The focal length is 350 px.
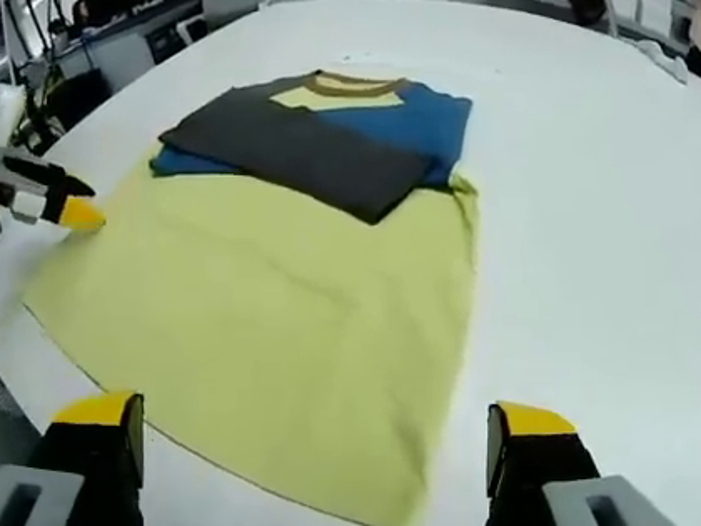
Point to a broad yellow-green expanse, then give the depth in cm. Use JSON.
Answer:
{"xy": [269, 309], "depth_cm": 21.6}

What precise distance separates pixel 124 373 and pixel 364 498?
16.8 cm

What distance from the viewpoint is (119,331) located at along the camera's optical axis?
20.9cm

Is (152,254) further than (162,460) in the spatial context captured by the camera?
Yes

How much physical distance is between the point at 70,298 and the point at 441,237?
0.999 feet

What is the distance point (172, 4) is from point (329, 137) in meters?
2.496

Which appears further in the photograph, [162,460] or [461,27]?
[461,27]

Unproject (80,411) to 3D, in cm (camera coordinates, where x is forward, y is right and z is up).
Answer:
(7.5, -7.8, -4.6)

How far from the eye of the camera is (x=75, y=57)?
1592 mm

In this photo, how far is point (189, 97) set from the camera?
1.484ft

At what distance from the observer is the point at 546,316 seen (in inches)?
7.84

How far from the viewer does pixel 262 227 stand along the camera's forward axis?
0.858 ft

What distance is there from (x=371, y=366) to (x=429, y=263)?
81 millimetres

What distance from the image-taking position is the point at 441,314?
207 mm

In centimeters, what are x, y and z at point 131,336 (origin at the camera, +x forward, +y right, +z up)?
(20.7, -15.0, -5.4)

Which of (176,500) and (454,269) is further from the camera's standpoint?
(454,269)

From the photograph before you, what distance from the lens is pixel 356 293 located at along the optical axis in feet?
0.724

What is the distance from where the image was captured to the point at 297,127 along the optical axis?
0.340 m
